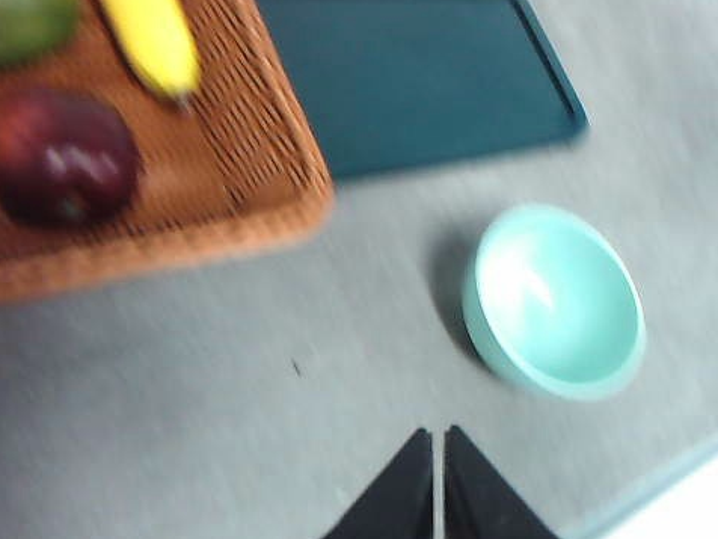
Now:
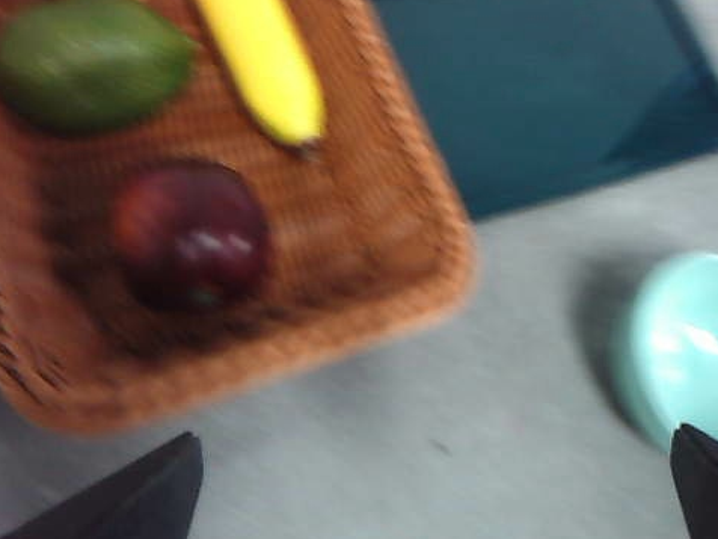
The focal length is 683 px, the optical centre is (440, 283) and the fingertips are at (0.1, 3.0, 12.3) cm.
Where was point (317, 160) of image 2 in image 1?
[193, 115]
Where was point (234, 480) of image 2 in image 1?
[90, 384]
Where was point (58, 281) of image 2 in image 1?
out of view
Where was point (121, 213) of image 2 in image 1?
out of view
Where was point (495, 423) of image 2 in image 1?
[349, 351]
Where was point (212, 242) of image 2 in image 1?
[83, 156]
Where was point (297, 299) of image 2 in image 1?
[162, 223]
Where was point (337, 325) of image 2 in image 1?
[197, 235]
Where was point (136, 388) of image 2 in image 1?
out of view
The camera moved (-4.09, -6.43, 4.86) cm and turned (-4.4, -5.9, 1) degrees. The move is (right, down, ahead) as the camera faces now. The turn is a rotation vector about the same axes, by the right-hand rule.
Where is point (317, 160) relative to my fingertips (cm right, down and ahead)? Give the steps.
In image 1: (193, 115)
Lens distortion: small
Corrected for the turn = (193, 115) rotated by (4.4, 5.9, -1) degrees = (262, 68)
Disparity in y = 68 − 160 = -92 px
Pixels from centre = 68 − 283 = -215 px
Depth = (focal length × move down − pixels from centre × move ahead) / disparity = (683 × (-6.43) − (-215) × 4.86) / (-92) = (-4391.69 − (-1044.9)) / (-92) = -3346.79 / (-92) = 36.4 cm
Right of the camera = (x − centre x) × depth / focal length = (317 − 440) × 36.4 / 683 = -6.6 cm
Down from the camera = (y − centre y) × depth / focal length = (160 − 283) × 36.4 / 683 = -6.6 cm
From the fingertips = (right, down, depth) − fingertips = (-6.6, -6.6, 36.4) − (0.1, 3.0, 12.3) = (-6.7, -9.6, 24.1) cm
Between the fingers? no
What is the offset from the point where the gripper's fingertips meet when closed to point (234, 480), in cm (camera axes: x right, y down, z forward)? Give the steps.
In image 1: (90, 384)
Lens distortion: small
Corrected for the turn = (90, 384) rotated by (4.4, 5.9, -1) degrees = (178, 333)
Disparity in y = 333 − 480 = -147 px
Pixels from centre = 333 − 283 = 50 px
Depth = (focal length × move down − pixels from centre × move ahead) / disparity = (683 × (-6.43) − 50 × 4.86) / (-147) = (-4391.69 − 243) / (-147) = -4634.69 / (-147) = 31.5 cm
Right of the camera = (x − centre x) × depth / focal length = (234 − 440) × 31.5 / 683 = -9.5 cm
Down from the camera = (y − centre y) × depth / focal length = (480 − 283) × 31.5 / 683 = 9.1 cm
From the fingertips = (right, down, depth) − fingertips = (-9.5, 9.1, 31.5) − (0.1, 3.0, 12.3) = (-9.6, 6.1, 19.2) cm
Between the fingers? no
